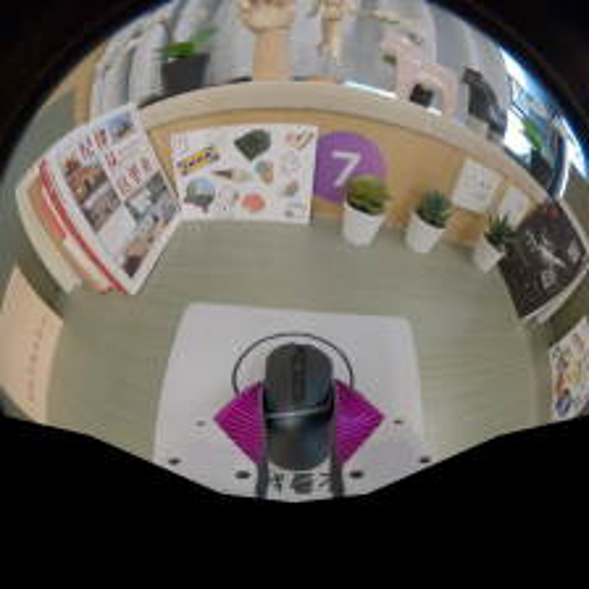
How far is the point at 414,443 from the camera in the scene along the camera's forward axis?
7.2 cm

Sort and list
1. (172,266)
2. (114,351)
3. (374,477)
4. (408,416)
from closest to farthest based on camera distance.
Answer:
(374,477) < (408,416) < (114,351) < (172,266)

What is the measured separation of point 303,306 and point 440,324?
173 mm

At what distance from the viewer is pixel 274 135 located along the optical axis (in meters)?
0.240

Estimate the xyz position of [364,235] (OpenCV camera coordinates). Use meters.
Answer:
(0.094, -0.079, 0.297)

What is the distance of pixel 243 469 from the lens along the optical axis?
0.064 m

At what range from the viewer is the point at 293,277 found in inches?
10.79

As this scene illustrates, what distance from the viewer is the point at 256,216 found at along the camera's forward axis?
0.329m

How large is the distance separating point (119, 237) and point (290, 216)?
9.48 inches

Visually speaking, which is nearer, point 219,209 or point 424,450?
point 424,450

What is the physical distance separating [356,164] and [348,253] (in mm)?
126

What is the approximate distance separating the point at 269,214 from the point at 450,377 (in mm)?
326

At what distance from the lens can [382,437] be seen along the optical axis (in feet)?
0.267

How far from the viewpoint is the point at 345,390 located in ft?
0.437

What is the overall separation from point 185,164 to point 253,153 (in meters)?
0.105

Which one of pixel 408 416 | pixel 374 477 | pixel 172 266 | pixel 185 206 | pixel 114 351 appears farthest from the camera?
pixel 185 206

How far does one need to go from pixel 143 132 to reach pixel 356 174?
0.319 m

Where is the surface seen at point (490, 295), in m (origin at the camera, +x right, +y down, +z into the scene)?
(0.322, 0.004, 0.274)

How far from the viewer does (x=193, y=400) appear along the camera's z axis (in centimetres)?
18.4

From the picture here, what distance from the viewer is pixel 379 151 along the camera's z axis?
0.808 ft

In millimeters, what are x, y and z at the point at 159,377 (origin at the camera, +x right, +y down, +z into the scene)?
(-140, 86, 195)

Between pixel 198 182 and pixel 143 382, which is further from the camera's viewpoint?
pixel 198 182

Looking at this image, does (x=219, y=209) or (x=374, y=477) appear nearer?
(x=374, y=477)
